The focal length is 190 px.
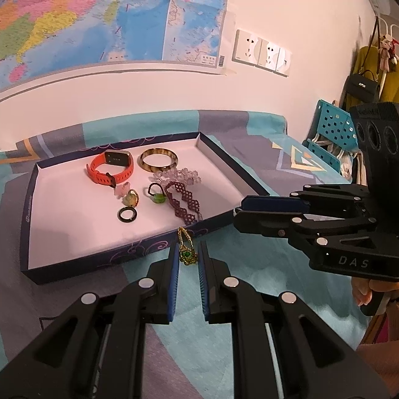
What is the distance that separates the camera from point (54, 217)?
18.2cm

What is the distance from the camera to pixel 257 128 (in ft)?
1.746

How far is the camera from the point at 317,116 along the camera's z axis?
724mm

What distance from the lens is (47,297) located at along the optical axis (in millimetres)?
119

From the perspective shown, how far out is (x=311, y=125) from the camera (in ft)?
2.516

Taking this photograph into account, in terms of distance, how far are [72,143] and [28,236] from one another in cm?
21.3

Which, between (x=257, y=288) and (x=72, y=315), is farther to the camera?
(x=257, y=288)

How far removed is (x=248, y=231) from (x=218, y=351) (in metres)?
0.110

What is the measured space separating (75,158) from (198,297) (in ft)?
0.855

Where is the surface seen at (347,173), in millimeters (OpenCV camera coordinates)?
(734, -123, 709)

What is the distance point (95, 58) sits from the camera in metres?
0.221

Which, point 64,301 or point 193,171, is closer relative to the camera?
point 64,301

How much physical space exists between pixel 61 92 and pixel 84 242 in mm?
269

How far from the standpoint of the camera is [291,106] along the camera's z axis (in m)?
0.597

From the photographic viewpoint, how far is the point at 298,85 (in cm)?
53.5

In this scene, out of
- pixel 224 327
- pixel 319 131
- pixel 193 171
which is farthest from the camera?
pixel 319 131

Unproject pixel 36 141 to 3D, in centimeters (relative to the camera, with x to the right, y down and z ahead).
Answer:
(-29.2, -10.5, 23.5)
